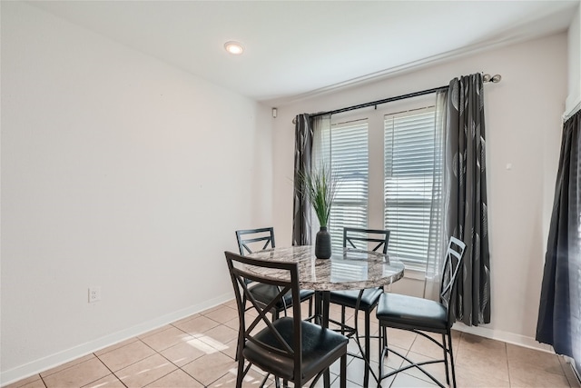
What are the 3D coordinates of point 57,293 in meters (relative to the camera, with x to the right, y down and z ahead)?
(-1.74, 0.75, 2.04)

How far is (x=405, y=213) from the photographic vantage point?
114 inches

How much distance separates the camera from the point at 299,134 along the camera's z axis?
11.6ft

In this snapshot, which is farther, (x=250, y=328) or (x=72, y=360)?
(x=72, y=360)

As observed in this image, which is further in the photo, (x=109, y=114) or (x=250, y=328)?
(x=109, y=114)

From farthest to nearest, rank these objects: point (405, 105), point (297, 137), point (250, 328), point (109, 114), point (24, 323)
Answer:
point (297, 137) → point (405, 105) → point (109, 114) → point (24, 323) → point (250, 328)

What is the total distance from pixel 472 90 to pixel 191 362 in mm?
3220

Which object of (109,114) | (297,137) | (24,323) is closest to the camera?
(24,323)

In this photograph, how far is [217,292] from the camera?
322 centimetres

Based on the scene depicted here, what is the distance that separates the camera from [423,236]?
109 inches

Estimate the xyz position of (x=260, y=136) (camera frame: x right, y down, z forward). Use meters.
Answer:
(-0.43, -0.80, 3.82)

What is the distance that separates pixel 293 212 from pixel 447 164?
183 centimetres

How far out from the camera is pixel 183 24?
6.88 ft

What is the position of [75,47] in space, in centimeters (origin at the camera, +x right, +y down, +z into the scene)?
(-168, -114, 213)

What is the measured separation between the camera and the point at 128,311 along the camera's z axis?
8.02 feet

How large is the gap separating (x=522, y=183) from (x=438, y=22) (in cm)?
147

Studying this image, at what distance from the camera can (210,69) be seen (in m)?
2.84

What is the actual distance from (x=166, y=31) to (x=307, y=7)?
3.78ft

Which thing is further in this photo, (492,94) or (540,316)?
(492,94)

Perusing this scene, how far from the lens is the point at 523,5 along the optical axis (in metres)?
1.88

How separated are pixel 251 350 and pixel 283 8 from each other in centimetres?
216

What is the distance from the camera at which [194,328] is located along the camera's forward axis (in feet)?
8.56

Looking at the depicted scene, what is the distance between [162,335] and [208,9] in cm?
271
